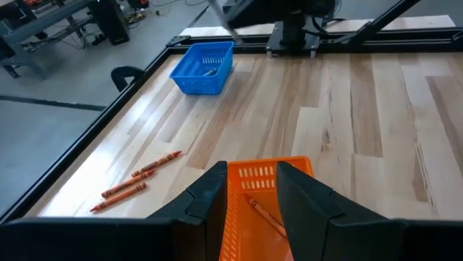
How far must you still advance to be level with the red crayon at pixel column 264, row 214 in m? Digits only.
0.158

To get the red crayon at pixel column 264, row 214 straight ahead of the gripper, up or down in its camera view?
down

is the red crayon at pixel column 264, row 214 left of the jaws
no

